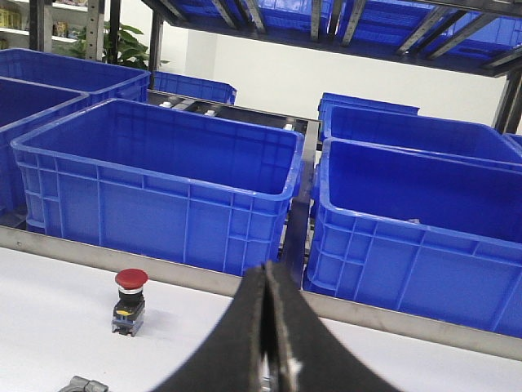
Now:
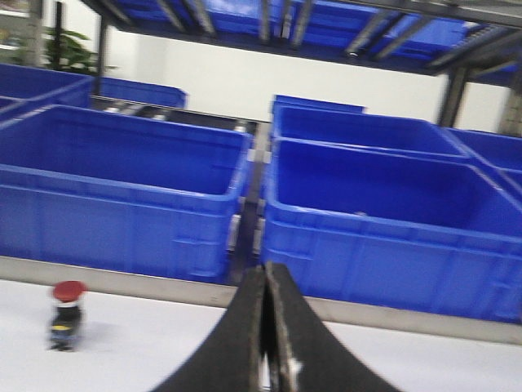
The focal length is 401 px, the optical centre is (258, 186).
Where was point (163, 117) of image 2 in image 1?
[213, 112]
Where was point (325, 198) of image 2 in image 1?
[377, 201]
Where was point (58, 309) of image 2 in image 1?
[120, 295]
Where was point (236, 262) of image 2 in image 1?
[285, 261]
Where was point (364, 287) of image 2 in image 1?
[418, 297]
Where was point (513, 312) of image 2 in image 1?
out of view
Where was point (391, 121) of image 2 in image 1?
[449, 124]
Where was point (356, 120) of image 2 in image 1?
[410, 122]
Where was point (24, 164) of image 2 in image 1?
[88, 155]
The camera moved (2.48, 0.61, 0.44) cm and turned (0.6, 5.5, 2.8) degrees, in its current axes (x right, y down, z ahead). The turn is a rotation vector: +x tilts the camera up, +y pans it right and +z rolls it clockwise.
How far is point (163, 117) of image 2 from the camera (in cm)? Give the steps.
Match in image 1: (213, 112)
Lens distortion: small
With the camera's turn undone = (213, 112) rotated by (-0.6, -5.5, -2.8) degrees = (170, 118)
Disparity in x = 170 - 163 = 7 px, too small to triangulate
Estimated depth ≈ 147.4 cm
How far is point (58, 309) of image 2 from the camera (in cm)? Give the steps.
Match in image 1: (120, 295)
Lens distortion: small
With the camera's turn undone = (120, 295) rotated by (-0.6, -5.5, -2.8) degrees = (81, 312)
Disparity in x = 81 - 58 = 23 px
Pixels from centre = 81 - 258 = -177 px
Depth = (focal length * move right - pixels from centre * move ahead) / disparity = (401 * 2.48 - (-177) * 0.44) / 23 = (994.48 - (-77.88)) / 23 = 1072.36 / 23 = 46.6 cm
